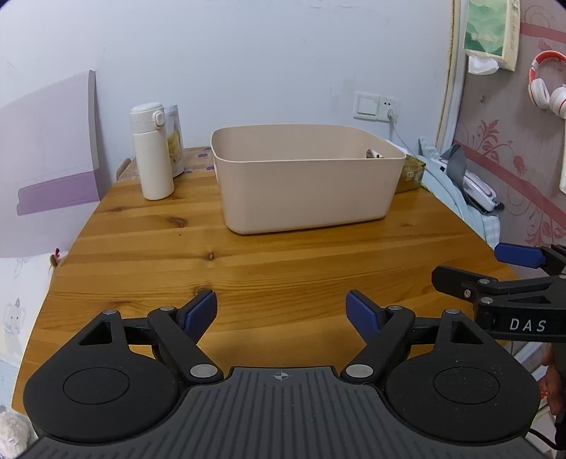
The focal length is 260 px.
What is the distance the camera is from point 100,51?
1.558ft

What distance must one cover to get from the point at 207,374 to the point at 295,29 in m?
0.797

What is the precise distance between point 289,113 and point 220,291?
24.03 inches

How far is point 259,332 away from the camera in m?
0.252

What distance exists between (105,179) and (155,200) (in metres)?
0.387

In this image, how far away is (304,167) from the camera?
31.6 centimetres

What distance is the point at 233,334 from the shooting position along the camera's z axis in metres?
0.248

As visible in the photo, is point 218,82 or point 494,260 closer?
point 494,260

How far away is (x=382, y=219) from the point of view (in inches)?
17.18

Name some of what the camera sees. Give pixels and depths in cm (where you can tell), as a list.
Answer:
- white flask (150, 152): 40.5 cm
- beige plastic bin (305, 197): 34.7 cm
- wooden table (248, 268): 32.7 cm
- gold packet (409, 175): 49.9 cm
- purple-striped board (49, 148)
- snack pouch (175, 141): 52.6 cm

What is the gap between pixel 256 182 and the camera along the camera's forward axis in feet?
1.046

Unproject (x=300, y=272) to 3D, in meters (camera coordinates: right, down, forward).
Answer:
(0.024, 0.051, 0.326)

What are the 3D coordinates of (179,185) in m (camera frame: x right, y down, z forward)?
(-0.212, -0.096, 0.514)

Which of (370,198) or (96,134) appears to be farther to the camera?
(96,134)

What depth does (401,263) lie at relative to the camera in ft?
1.125

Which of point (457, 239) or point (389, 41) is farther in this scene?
point (389, 41)

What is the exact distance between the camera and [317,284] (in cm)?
30.9

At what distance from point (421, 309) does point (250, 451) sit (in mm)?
300
